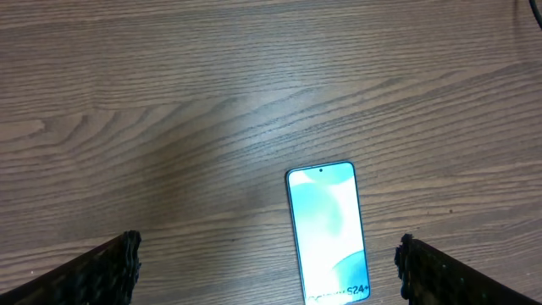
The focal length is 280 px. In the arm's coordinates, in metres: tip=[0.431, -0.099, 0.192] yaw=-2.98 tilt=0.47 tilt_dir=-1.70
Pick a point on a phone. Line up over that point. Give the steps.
Phone: at (323, 185)
Where the gripper would land: (243, 183)
Gap right in the image ≈ 0.084 m
Gap up in the image ≈ -0.003 m
Image right, in the arm's axes = (cos(yaw), sin(yaw)) = (cos(-2.98), sin(-2.98)) = (-0.987, -0.161)
Image up, in the arm's axes = (-sin(yaw), cos(yaw)) = (0.161, -0.987)
Move = gap right × image right + gap up × image up = 0.084 × (-0.987, -0.161) + (-0.003) × (0.161, -0.987) = (-0.083, -0.011) m
New position = tip + move = (0.431, -0.099) + (-0.083, -0.011) = (0.348, -0.110) m
Length of the move = √((-0.083)² + (-0.011)²) = 0.084 m
Lined up to begin with (within 0.02 m)? 0.084 ≥ 0.02, so no
